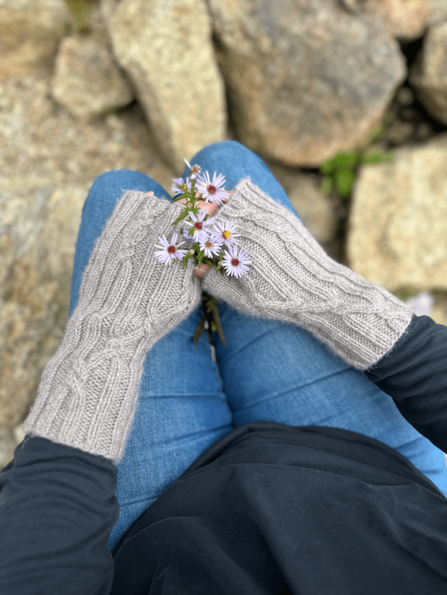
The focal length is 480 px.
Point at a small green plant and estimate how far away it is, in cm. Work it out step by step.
Pixel: (347, 170)
Edges: (321, 185), (388, 152)
Size in pixels = sqrt((388 - 321)^2 + (185 - 152)^2) = 75 px
Actual size: about 12.1 cm
Distance from the camera = focal length * actual size / size in pixels = 480 * 12.1 / 75 = 77.4 cm
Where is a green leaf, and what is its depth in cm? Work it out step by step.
Pixel: (217, 319)
Edges: (211, 298), (224, 346)
Size in pixels = sqrt((224 - 211)^2 + (346 - 298)^2) = 50 px
Actual size: about 4.9 cm
Distance from the camera = focal length * actual size / size in pixels = 480 * 4.9 / 50 = 47.0 cm
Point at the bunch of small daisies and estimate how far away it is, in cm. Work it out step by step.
Pixel: (204, 227)
Edges: (185, 159), (216, 270)
Size in pixels = sqrt((216 - 185)^2 + (270 - 159)^2) = 115 px
Actual size: about 9.6 cm
Distance from the camera = focal length * actual size / size in pixels = 480 * 9.6 / 115 = 40.1 cm
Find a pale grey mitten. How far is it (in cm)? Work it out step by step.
Pixel: (112, 329)
Edges: (70, 444), (163, 201)
Size in pixels = sqrt((163 - 70)^2 + (444 - 201)^2) = 260 px
Actual size: about 21.7 cm
Distance from the camera = focal length * actual size / size in pixels = 480 * 21.7 / 260 = 40.1 cm
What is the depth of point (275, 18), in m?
0.656
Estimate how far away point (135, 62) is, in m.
0.657
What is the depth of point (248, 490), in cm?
34.7
